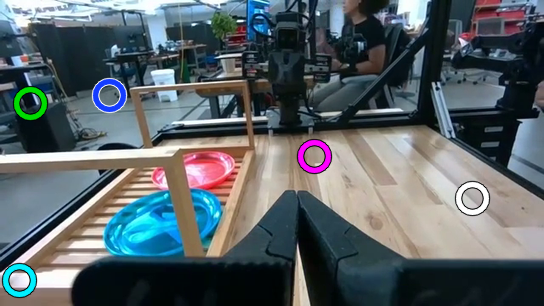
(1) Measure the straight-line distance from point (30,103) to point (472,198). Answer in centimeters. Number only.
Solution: 471.7
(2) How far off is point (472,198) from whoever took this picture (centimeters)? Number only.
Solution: 41.7
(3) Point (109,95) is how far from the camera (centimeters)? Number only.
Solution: 562.3
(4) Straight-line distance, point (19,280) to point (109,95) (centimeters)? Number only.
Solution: 629.0
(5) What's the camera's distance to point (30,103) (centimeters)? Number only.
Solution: 353.9
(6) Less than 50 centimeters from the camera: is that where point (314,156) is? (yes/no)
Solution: No.
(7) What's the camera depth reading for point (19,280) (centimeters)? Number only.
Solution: 31.2
